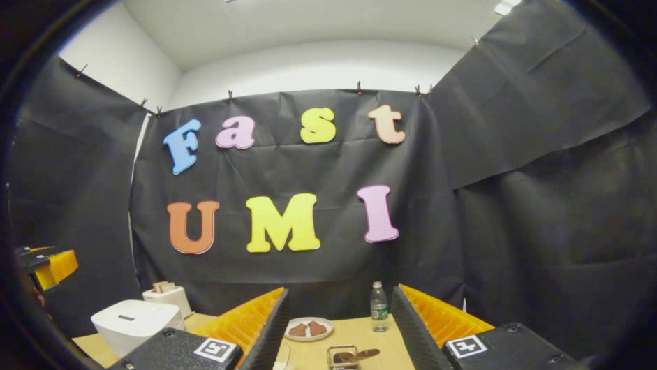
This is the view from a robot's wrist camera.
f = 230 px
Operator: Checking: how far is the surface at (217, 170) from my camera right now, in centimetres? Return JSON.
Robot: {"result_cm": 110.9}
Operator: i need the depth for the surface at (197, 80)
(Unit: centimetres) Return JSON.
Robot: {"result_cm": 184.7}
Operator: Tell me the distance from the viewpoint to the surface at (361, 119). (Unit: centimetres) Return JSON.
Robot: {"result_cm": 131.1}
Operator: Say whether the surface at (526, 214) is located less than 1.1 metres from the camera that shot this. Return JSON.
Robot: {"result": true}
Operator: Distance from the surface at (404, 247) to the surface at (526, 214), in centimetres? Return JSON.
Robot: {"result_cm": 60.8}
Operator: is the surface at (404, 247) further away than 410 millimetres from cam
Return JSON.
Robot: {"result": true}
